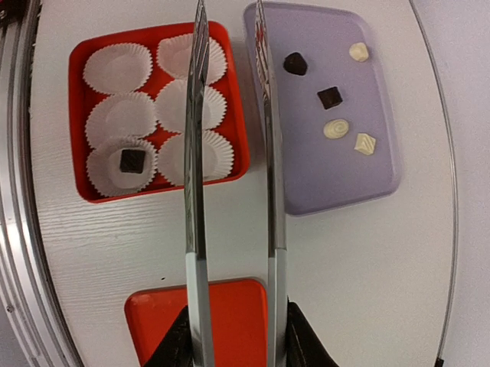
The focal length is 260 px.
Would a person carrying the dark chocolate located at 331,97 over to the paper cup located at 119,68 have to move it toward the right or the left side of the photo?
left

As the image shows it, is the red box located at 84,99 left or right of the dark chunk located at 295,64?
left

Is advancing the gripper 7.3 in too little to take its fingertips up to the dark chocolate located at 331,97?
yep

